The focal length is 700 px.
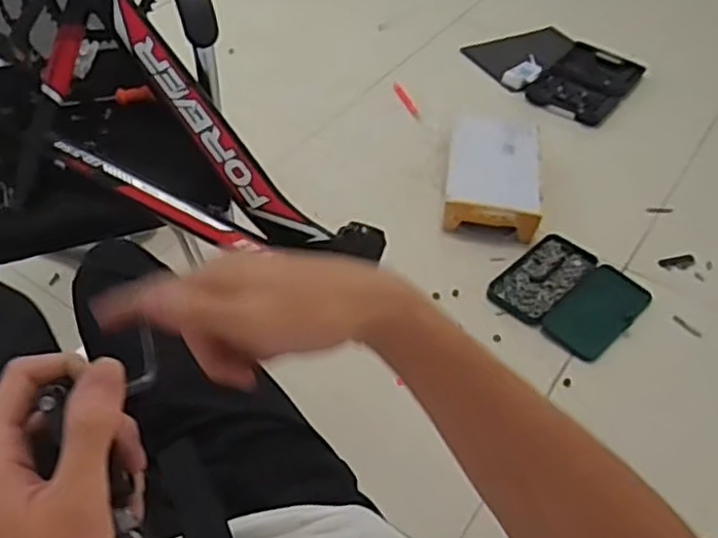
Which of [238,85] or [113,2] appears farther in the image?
[238,85]

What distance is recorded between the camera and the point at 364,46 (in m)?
2.111

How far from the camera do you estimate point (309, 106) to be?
2.021 m

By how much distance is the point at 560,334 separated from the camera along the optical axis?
1393 millimetres

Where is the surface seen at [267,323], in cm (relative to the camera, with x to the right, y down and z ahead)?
(-4.5, 2.6, 33.4)

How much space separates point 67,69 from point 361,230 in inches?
16.95

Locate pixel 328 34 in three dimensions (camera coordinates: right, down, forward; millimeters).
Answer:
(-107, -716, 2200)

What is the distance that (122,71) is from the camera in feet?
3.466

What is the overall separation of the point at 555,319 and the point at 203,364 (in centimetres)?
111.8

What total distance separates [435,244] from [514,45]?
83.2cm

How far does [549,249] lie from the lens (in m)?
1.534

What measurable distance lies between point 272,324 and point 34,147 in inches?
26.24

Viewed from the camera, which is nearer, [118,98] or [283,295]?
[283,295]

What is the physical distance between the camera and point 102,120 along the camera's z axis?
3.197ft

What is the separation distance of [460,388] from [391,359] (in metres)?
0.039

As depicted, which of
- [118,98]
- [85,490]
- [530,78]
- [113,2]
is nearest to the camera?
[85,490]

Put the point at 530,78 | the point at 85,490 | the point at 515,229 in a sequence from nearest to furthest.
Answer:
the point at 85,490, the point at 515,229, the point at 530,78

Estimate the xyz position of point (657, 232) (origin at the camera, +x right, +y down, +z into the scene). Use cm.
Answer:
(63.9, -7.4, 165.9)

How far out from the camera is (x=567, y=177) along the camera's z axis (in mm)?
1797

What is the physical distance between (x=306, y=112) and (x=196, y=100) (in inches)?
45.88

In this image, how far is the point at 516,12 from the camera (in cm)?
219.8

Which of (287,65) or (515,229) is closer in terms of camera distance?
(515,229)

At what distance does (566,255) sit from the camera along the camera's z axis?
5.018ft
